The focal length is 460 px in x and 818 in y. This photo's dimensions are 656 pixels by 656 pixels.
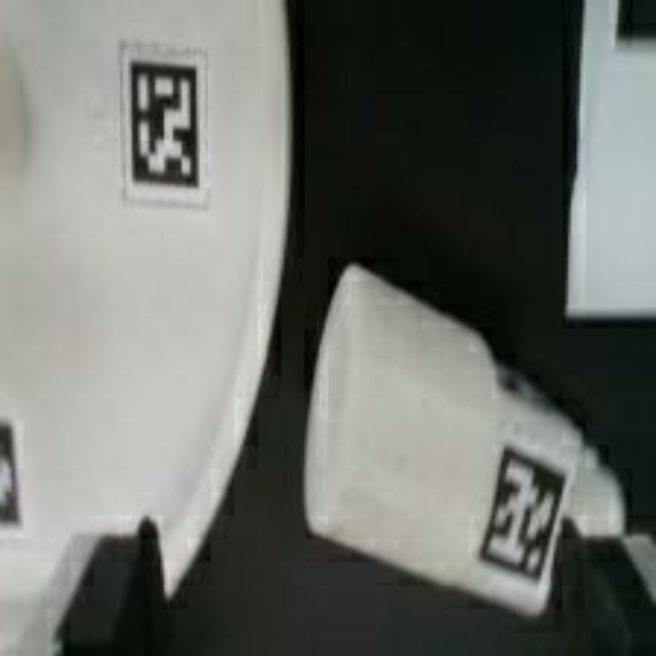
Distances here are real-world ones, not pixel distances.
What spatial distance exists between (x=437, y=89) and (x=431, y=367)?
57 mm

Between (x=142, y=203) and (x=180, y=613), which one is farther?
(x=180, y=613)

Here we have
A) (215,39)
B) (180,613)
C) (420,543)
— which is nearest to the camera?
(420,543)

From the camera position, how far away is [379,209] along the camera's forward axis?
149 mm

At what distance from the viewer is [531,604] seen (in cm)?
12.8

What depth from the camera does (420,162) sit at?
0.147 m

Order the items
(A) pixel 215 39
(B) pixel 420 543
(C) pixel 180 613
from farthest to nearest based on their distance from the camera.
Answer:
(C) pixel 180 613 → (A) pixel 215 39 → (B) pixel 420 543

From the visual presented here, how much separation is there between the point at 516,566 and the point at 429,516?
0.098 feet

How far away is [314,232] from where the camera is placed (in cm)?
14.9

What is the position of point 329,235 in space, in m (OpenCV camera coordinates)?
(-0.001, -0.016, 0.149)

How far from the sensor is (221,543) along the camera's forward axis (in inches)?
6.34

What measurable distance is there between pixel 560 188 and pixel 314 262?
3.15 inches

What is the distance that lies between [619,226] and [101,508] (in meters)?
0.177

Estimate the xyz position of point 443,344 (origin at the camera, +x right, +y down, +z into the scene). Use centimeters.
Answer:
(2.9, 0.3, 12.0)

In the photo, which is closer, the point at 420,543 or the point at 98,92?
the point at 420,543

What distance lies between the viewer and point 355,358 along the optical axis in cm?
11.2

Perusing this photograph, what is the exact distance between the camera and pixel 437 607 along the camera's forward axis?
0.542 feet

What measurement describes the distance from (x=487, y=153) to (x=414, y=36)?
0.031 m

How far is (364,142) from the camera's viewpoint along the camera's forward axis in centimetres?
14.6

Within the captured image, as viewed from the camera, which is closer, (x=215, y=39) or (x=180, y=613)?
(x=215, y=39)

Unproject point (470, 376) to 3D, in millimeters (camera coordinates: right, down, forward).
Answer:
(35, 8, 119)

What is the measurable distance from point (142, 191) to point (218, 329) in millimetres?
33

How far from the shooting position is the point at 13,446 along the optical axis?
151mm
